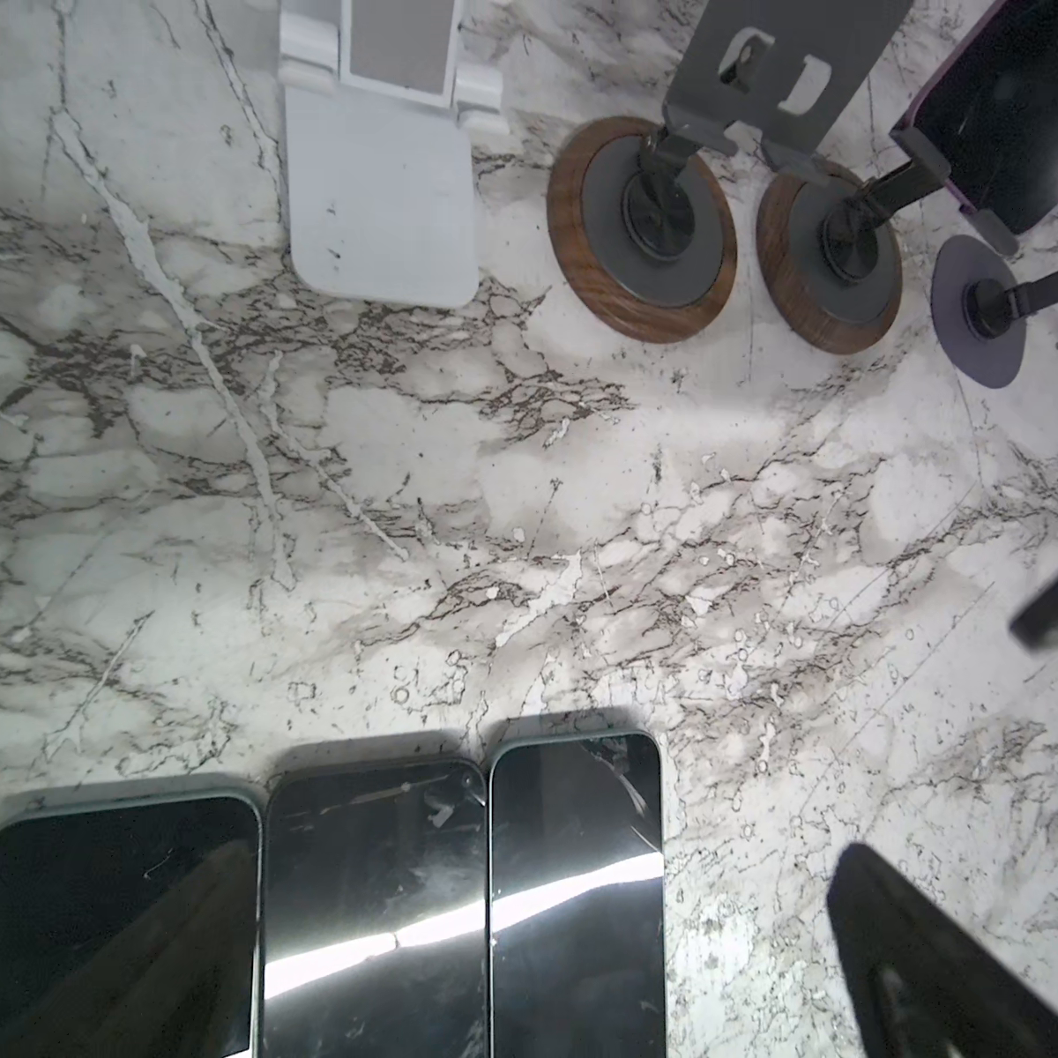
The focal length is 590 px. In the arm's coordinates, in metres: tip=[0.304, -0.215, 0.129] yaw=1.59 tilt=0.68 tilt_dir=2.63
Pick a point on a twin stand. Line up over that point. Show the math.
Twin stand: at (826, 262)
Where the gripper would land: (399, 733)
Offset right in the image ≈ 0.199 m
Offset up in the image ≈ 0.199 m
Image right, in the arm's axes = (cos(yaw), sin(yaw)) = (cos(1.59), sin(1.59)) = (-0.019, 1.000)
Image up, in the arm's axes = (-sin(yaw), cos(yaw)) = (-1.000, -0.019)
Move = offset right × image right + offset up × image up = 0.199 × (-0.019, 1.000) + 0.199 × (-1.000, -0.019) = (-0.203, 0.195) m
New position = tip + move = (0.304, -0.215) + (-0.203, 0.195) = (0.101, -0.020) m
Length of the move = √((-0.203)² + 0.195²) = 0.281 m
Already lined up (within 0.02 m)? 0.281 ≥ 0.02, so no
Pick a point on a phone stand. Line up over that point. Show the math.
Phone stand: at (645, 227)
Where the gripper would land: (399, 733)
Offset right in the image ≈ 0.096 m
Offset up in the image ≈ 0.191 m
Image right, in the arm's axes = (cos(yaw), sin(yaw)) = (cos(1.59), sin(1.59)) = (-0.019, 1.000)
Image up, in the arm's axes = (-sin(yaw), cos(yaw)) = (-1.000, -0.019)
Move = offset right × image right + offset up × image up = 0.096 × (-0.019, 1.000) + 0.191 × (-1.000, -0.019) = (-0.193, 0.092) m
New position = tip + move = (0.304, -0.215) + (-0.193, 0.092) = (0.111, -0.123) m
Length of the move = √((-0.193)² + 0.092²) = 0.214 m
Already lined up (within 0.02 m)? 0.214 ≥ 0.02, so no
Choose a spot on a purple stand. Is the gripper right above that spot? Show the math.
Purple stand: at (980, 310)
Where the gripper would land: (399, 733)
Offset right in the image ≈ 0.321 m
Offset up in the image ≈ 0.200 m
Image right, in the arm's axes = (cos(yaw), sin(yaw)) = (cos(1.59), sin(1.59)) = (-0.019, 1.000)
Image up, in the arm's axes = (-sin(yaw), cos(yaw)) = (-1.000, -0.019)
Move = offset right × image right + offset up × image up = 0.321 × (-0.019, 1.000) + 0.200 × (-1.000, -0.019) = (-0.206, 0.317) m
New position = tip + move = (0.304, -0.215) + (-0.206, 0.317) = (0.098, 0.102) m
Length of the move = √((-0.206)² + 0.317²) = 0.378 m
Lined up (within 0.02 m)? 0.378 ≥ 0.02, so no
